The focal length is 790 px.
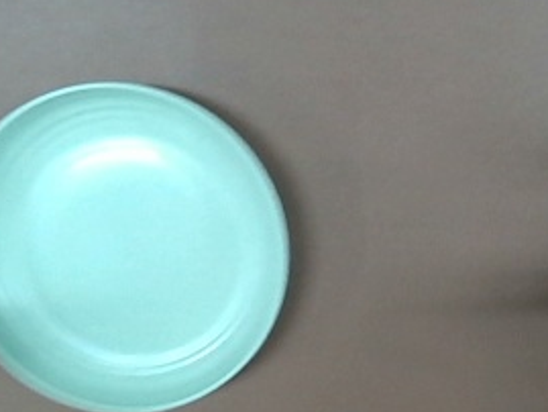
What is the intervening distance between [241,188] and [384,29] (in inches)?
4.91

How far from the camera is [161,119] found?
47.1 centimetres

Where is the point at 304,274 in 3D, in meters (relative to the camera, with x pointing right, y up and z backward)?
(0.020, -0.043, -0.489)

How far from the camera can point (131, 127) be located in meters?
0.477

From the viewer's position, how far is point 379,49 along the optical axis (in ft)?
1.515

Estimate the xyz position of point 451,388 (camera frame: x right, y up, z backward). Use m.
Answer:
(0.113, -0.117, -0.492)

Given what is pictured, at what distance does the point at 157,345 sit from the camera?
49.8 cm

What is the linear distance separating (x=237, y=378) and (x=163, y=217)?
4.44 inches

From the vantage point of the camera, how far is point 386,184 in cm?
47.4

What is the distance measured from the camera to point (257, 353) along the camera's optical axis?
1.643 ft

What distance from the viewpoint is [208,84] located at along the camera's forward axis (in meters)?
0.476

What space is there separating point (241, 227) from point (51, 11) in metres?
0.166

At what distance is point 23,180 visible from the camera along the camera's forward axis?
48.7 centimetres

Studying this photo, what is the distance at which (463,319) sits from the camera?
0.483 metres

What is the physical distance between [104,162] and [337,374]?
19.3 cm

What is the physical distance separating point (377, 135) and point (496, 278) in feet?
0.376

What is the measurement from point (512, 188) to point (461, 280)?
6.4 centimetres

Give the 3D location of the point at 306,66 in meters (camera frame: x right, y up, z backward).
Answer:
(0.020, 0.081, -0.468)
